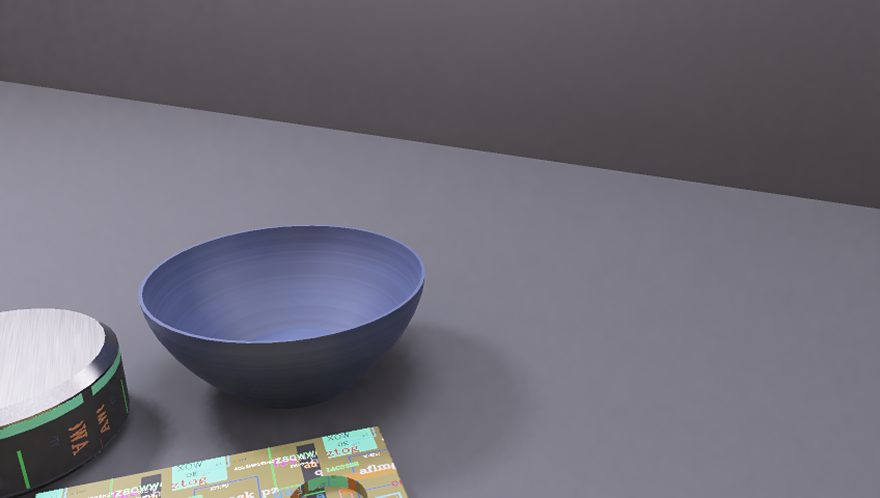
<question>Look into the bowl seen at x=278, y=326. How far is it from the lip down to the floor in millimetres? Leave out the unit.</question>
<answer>42</answer>
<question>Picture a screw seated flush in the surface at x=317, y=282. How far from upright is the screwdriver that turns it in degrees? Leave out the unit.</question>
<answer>55</answer>
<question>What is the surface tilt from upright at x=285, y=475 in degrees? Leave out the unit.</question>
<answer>90</answer>
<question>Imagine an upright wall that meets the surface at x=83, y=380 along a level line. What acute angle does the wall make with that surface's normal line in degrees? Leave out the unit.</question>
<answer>45</answer>
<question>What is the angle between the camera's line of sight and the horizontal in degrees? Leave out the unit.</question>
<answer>23</answer>
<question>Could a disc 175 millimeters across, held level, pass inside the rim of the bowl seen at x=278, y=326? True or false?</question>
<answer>False.</answer>
